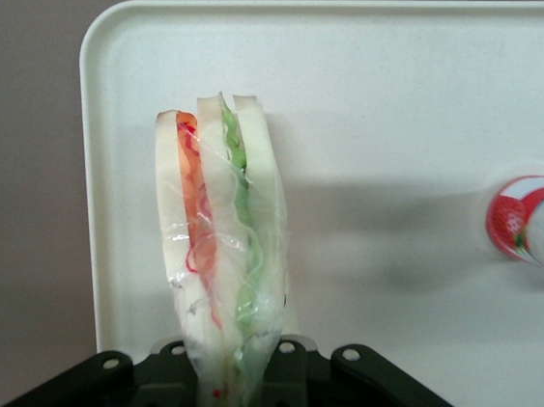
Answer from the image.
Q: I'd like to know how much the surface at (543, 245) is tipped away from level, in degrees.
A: Approximately 86 degrees.
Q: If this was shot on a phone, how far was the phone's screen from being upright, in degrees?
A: Approximately 78 degrees.
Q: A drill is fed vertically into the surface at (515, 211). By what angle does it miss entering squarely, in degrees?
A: Approximately 87 degrees.
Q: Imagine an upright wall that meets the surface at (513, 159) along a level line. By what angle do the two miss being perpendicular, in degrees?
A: Approximately 1 degree.
